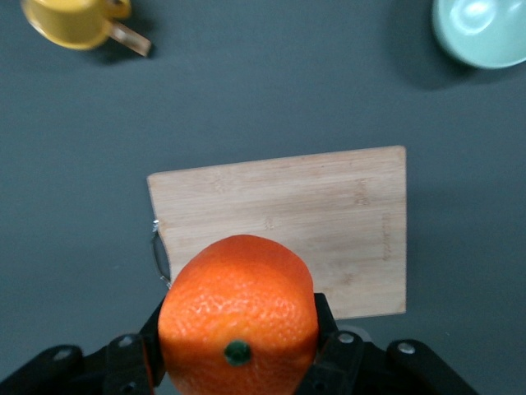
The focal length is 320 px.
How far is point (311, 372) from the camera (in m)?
0.088
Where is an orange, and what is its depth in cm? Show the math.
Pixel: (238, 318)
Edge pixels: (159, 315), (316, 315)
Apparent size = 316 - 159 = 157 px
Physical size: about 6.0 cm
Distance from the camera = focal length * physical size / apparent size = 320 * 6.0 / 157 = 12.2 cm
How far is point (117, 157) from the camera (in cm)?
42.1
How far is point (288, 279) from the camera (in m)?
0.125
